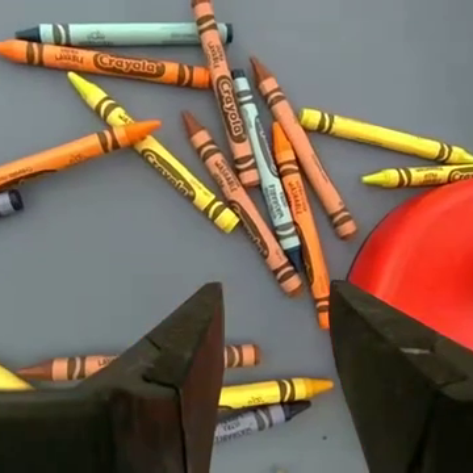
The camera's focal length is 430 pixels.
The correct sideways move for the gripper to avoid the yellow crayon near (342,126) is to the left.
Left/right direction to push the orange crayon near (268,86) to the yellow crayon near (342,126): right.
